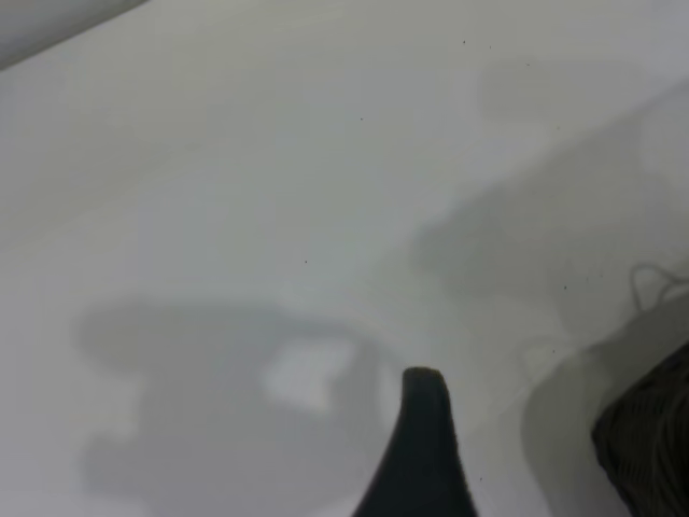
**what is distance of pixel column 25, row 253 to the camera
Report lengths in centimeters.**
About 27 cm.

**what is distance of pixel column 416, row 497 to the camera
Report lengths in centimeters.**
About 8 cm.

**what is distance of pixel column 102, row 232 to the camera
Report lengths in centimeters.**
About 28 cm.

**what is distance of pixel column 309, row 389 to the camera
Report lengths in centimeters.**
About 27 cm.

**what is distance of pixel column 419, row 458 to the camera
Report lengths in centimeters.**
About 9 cm.

**what is distance of pixel column 453, row 479 to the camera
Report lengths in centimeters.**
About 9 cm.

**Work out how far pixel column 518, row 362 is from the camera's viewpoint. Report lengths in centimeters.**
About 29 cm.

